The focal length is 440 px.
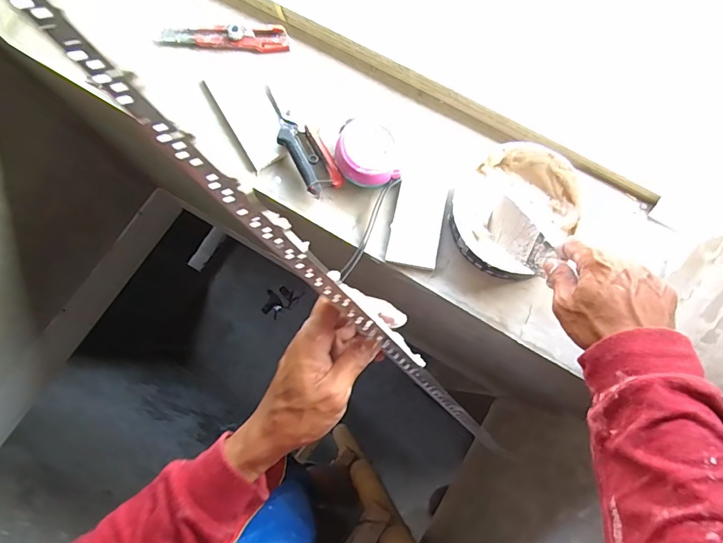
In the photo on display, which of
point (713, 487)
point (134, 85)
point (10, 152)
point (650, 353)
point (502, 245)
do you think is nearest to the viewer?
point (134, 85)

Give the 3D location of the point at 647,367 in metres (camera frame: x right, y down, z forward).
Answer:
(0.196, 0.066, 0.299)

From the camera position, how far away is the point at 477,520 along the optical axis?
868 millimetres

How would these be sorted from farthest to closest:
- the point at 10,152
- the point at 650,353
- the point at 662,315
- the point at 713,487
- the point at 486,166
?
the point at 10,152, the point at 486,166, the point at 662,315, the point at 650,353, the point at 713,487

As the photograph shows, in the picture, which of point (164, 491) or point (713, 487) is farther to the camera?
point (164, 491)

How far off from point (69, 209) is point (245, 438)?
32.32 inches

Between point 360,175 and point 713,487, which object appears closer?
point 713,487

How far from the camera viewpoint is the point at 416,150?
50.4 cm

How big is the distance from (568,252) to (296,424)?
0.27 meters

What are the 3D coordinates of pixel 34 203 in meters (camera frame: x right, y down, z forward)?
(-0.617, -0.128, 0.844)

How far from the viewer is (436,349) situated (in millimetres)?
835

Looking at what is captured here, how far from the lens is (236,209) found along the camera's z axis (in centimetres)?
24.2

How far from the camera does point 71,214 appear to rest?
0.93 meters

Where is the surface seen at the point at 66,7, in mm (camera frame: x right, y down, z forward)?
(-421, -377, 637)

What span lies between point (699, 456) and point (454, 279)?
0.28 metres

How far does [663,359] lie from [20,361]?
1267mm

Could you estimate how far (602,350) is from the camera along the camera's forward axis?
0.33 m

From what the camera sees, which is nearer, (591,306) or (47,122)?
(591,306)

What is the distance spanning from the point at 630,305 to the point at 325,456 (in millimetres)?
1543

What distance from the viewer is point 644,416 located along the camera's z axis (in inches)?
11.11

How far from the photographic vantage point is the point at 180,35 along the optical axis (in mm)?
582

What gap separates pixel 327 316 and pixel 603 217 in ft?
2.14

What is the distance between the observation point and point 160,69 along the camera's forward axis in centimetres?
56.3
